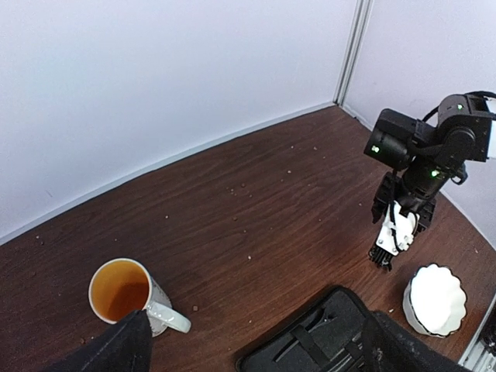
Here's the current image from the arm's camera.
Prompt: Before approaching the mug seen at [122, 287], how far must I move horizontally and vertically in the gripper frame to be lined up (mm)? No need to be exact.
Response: left 194 mm, down 173 mm

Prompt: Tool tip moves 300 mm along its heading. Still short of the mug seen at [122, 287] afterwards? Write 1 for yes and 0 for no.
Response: 0

